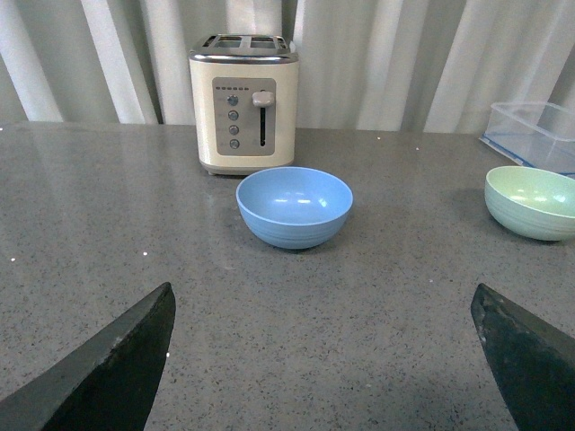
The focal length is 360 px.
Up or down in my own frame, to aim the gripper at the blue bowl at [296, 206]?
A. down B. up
A
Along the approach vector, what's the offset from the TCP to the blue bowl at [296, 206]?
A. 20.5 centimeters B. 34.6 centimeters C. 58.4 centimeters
B
